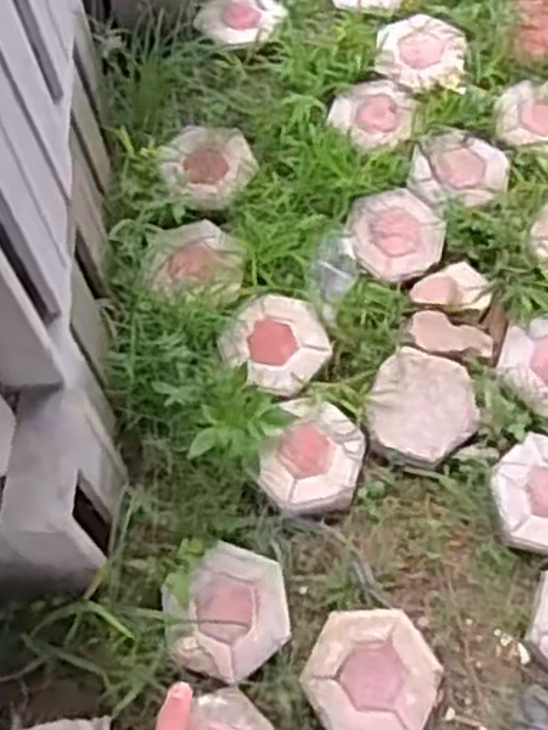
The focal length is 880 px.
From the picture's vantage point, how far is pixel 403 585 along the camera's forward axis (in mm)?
1495

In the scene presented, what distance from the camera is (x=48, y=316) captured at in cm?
122.4

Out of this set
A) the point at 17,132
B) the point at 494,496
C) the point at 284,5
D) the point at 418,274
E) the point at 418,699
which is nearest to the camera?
the point at 17,132

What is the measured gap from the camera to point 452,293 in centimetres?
165.6

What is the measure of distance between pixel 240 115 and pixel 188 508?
831 mm

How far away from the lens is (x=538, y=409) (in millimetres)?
1556

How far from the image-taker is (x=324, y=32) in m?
1.864

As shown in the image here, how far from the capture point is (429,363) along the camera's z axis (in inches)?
63.41

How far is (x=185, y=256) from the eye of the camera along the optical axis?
1.617 m

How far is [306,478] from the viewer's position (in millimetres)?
1533

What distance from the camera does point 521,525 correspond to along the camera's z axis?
150.3 centimetres

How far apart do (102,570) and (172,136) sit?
2.854 ft

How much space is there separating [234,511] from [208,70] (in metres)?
0.923

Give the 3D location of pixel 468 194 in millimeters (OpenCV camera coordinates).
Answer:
(388, -341, 1728)

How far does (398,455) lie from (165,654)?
50.4 centimetres

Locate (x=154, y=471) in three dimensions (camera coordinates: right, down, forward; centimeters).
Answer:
(-19.9, 17.5, 148.6)

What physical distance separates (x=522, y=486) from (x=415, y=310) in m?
0.376

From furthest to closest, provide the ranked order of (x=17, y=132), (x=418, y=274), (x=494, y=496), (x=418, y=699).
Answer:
(x=418, y=274) > (x=494, y=496) > (x=418, y=699) > (x=17, y=132)

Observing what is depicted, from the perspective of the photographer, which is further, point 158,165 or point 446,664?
point 158,165

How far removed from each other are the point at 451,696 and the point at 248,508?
1.428 feet

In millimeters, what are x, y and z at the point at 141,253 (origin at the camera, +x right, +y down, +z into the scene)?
(-238, -202, 1575)
